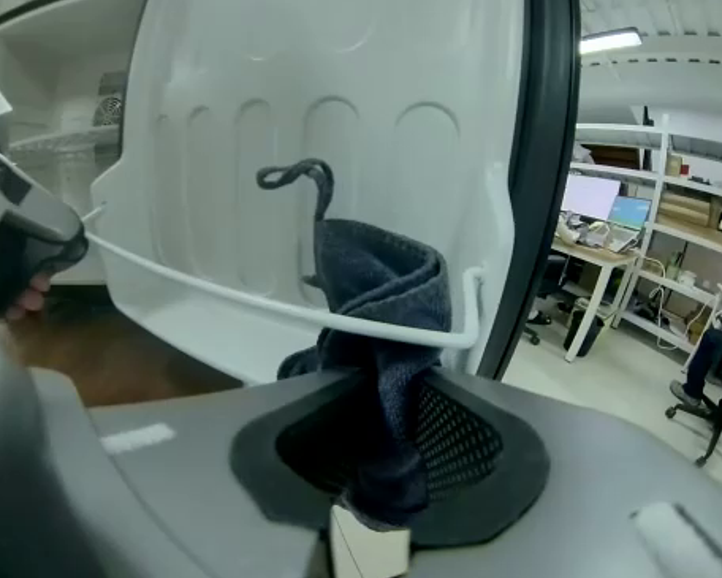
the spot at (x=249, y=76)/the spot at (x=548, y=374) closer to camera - the spot at (x=249, y=76)
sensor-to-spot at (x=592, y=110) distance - 1.72 meters
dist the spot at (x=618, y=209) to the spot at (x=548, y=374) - 1.34 meters
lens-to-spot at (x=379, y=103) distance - 0.12 meters
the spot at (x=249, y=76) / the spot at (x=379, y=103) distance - 0.10 meters
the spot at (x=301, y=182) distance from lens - 0.15 meters
